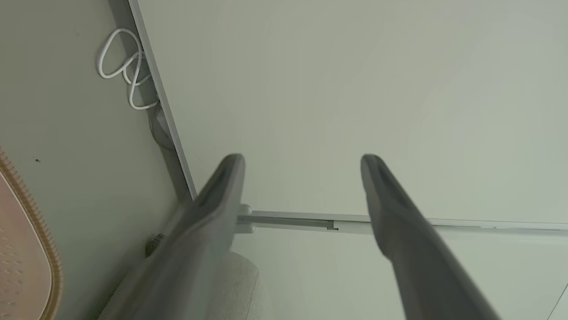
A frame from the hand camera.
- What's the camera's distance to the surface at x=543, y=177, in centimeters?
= 72.4
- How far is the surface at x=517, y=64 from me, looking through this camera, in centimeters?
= 58.7
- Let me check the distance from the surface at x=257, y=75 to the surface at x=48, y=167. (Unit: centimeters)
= 43.0
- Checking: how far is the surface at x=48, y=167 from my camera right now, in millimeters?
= 578
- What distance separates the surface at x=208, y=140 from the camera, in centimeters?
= 84.5
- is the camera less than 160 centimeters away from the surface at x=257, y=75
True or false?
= true
